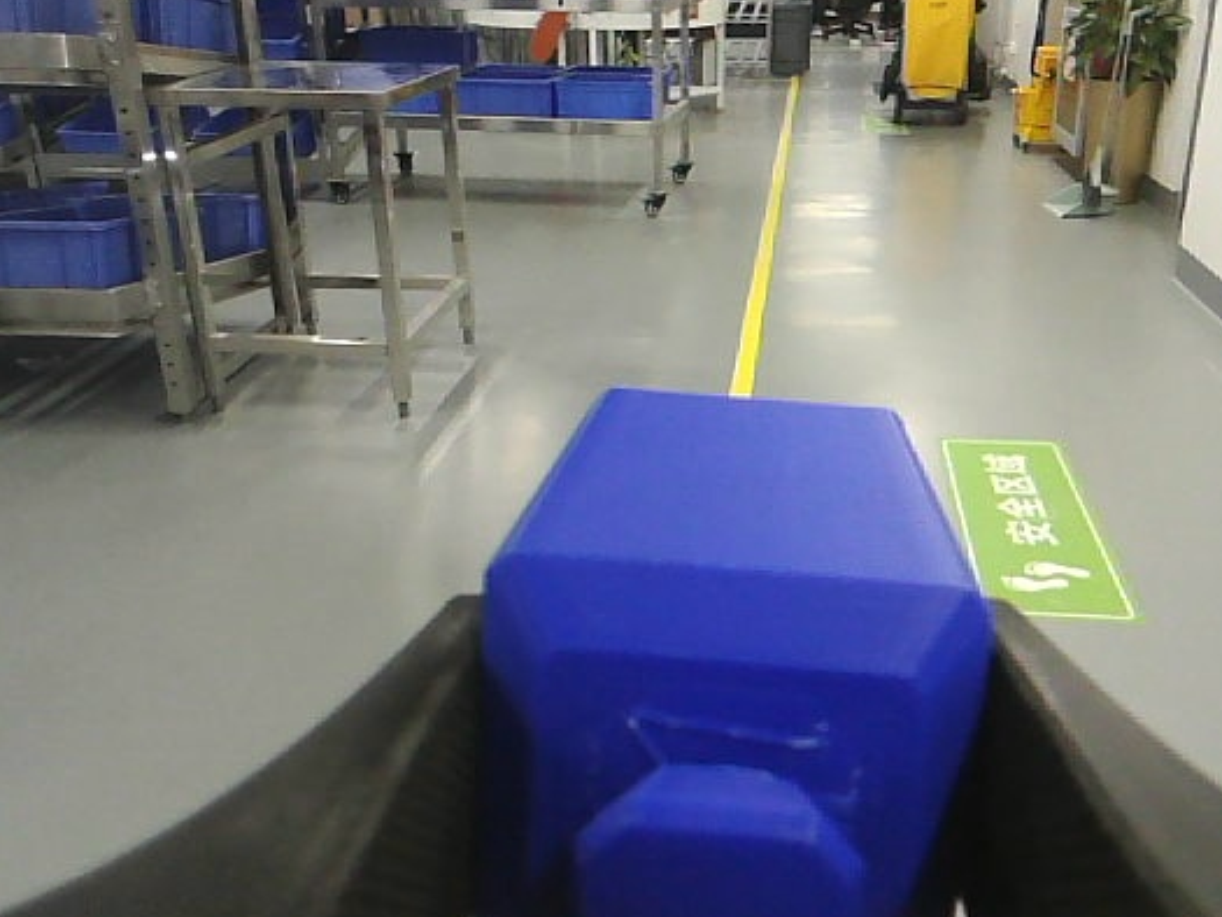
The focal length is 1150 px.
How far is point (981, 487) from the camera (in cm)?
249.9
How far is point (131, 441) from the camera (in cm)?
268.8
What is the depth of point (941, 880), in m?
0.102
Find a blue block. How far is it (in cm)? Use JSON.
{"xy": [732, 583], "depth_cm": 12.7}
